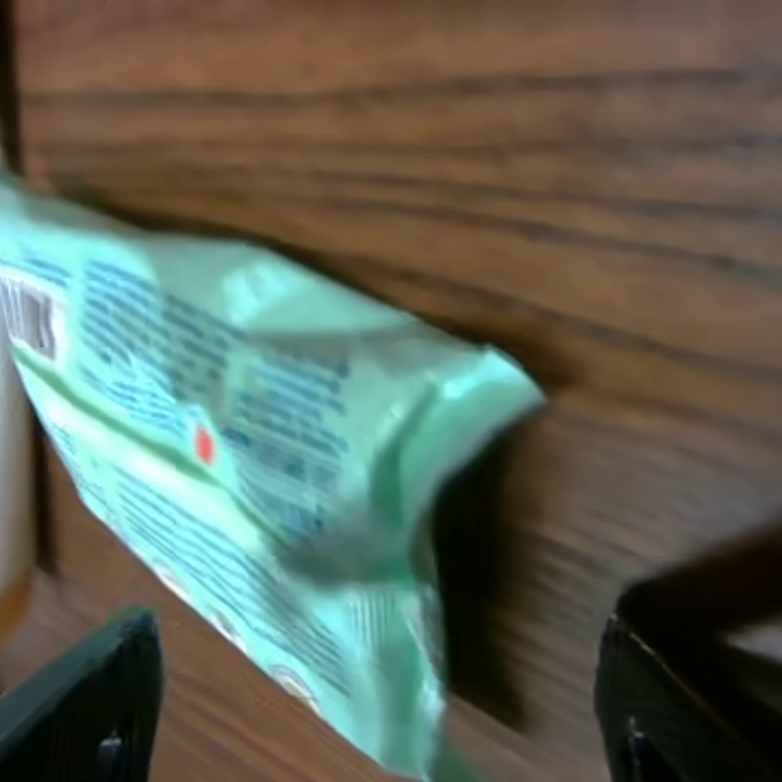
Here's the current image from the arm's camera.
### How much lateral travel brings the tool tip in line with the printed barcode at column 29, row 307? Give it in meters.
0.07 m left

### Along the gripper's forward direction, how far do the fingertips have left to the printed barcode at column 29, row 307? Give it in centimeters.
6 cm

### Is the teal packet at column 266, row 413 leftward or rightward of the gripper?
left

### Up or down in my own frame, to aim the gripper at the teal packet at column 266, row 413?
up

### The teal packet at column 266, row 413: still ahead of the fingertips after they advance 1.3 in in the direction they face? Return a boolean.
false

